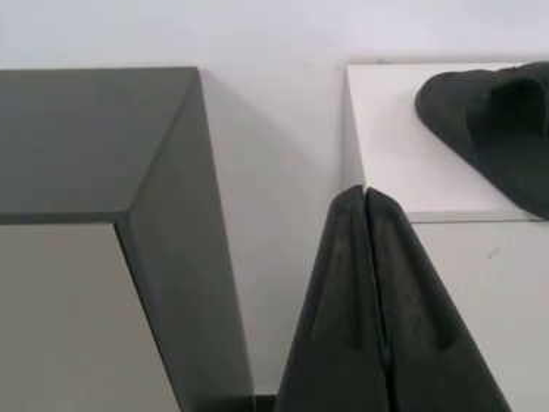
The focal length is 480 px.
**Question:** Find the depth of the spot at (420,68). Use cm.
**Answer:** In this image, the depth of the spot at (420,68) is roughly 50.5 cm.

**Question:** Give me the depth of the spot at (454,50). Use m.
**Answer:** The depth of the spot at (454,50) is 0.509 m.

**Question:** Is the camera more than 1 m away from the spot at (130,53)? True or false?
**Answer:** False.

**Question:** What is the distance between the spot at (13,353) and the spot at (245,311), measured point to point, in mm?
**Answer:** The real-world distance between the spot at (13,353) and the spot at (245,311) is approximately 395 mm.

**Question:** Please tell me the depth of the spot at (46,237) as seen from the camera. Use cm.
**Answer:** The spot at (46,237) is at a depth of 33.3 cm.

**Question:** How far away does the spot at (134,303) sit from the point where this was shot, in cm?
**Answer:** From the lens, the spot at (134,303) is about 36.7 cm away.

